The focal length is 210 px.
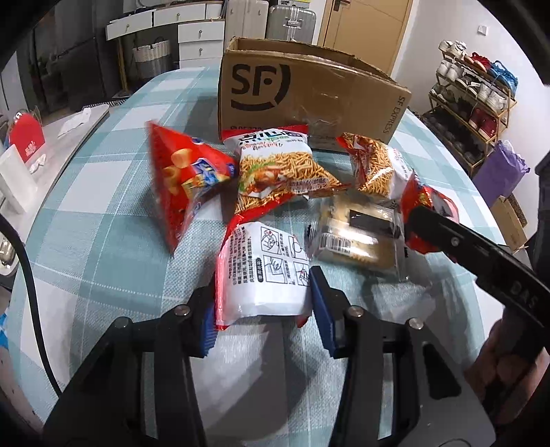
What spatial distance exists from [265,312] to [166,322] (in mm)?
41

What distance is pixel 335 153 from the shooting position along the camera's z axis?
23.1 cm

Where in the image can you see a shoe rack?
(471, 100)

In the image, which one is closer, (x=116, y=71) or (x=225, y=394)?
(x=225, y=394)

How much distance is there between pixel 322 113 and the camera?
0.196 metres

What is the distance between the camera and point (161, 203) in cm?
12.1

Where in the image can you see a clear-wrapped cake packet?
(358,237)

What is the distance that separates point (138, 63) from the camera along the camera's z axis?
112.3 centimetres

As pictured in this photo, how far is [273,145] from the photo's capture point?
150 millimetres

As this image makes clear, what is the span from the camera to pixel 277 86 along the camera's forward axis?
0.562 feet

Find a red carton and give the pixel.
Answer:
[26, 138]

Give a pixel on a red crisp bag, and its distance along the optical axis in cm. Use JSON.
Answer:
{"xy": [182, 179], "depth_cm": 11.9}

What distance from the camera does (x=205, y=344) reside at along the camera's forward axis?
0.061 m

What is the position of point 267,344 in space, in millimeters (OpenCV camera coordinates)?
(-1, 75, 108)

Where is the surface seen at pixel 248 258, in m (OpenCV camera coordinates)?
(-0.009, 0.018, 0.092)

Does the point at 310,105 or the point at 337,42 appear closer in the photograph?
the point at 310,105

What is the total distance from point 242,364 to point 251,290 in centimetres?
5.8

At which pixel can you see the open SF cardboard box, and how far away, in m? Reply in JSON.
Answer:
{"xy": [309, 96], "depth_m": 0.181}

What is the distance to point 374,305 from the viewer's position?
124 millimetres

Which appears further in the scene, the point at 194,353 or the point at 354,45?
the point at 354,45

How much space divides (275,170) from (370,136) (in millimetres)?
161

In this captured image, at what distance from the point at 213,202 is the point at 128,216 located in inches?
2.91

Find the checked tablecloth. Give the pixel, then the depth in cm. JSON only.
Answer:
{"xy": [103, 241], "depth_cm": 12.7}
